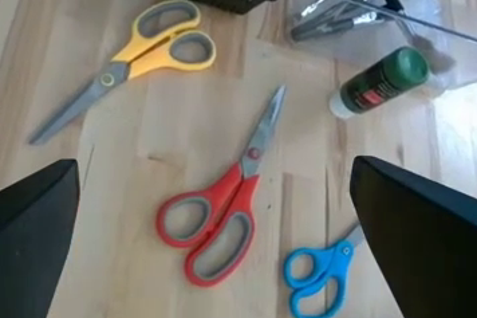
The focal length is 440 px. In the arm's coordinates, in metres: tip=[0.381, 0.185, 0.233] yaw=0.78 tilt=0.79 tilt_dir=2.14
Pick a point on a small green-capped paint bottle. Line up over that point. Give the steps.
Small green-capped paint bottle: at (397, 74)
Where the gripper would land: (131, 257)
Gap right in the image ≈ 0.192 m
Gap up in the image ≈ 0.133 m
Image right, in the arm's axes = (cos(yaw), sin(yaw)) = (cos(0.78), sin(0.78)) = (0.711, 0.703)
Image up, in the arm's axes = (-sin(yaw), cos(yaw)) = (-0.703, 0.711)
Move = gap right * image right + gap up * image up = 0.192 * (0.711, 0.703) + 0.133 * (-0.703, 0.711) = (0.043, 0.230) m
New position = tip + move = (0.381, 0.185) + (0.043, 0.230) = (0.424, 0.415) m
Length of the move = sqrt(0.043^2 + 0.230^2) = 0.234 m
Lined up before the move (within 0.02 m)? 0.234 >= 0.02, so no
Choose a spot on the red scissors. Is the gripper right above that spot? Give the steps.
Red scissors: at (224, 201)
Where the gripper would land: (131, 257)
Gap right in the image ≈ 0.073 m
Gap up in the image ≈ 0.044 m
Image right, in the arm's axes = (cos(yaw), sin(yaw)) = (cos(0.78), sin(0.78)) = (0.711, 0.703)
Image up, in the arm's axes = (-sin(yaw), cos(yaw)) = (-0.703, 0.711)
Move = gap right * image right + gap up * image up = 0.073 * (0.711, 0.703) + 0.044 * (-0.703, 0.711) = (0.021, 0.083) m
New position = tip + move = (0.381, 0.185) + (0.021, 0.083) = (0.402, 0.268) m
Length of the move = sqrt(0.021^2 + 0.083^2) = 0.086 m
Lined up (within 0.02 m)? 0.086 >= 0.02, so no
